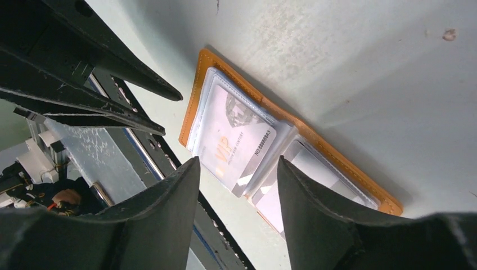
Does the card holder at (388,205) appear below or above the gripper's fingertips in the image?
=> Below.
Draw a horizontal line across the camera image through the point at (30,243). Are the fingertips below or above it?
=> Above.
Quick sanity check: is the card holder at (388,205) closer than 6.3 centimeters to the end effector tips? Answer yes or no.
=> No.
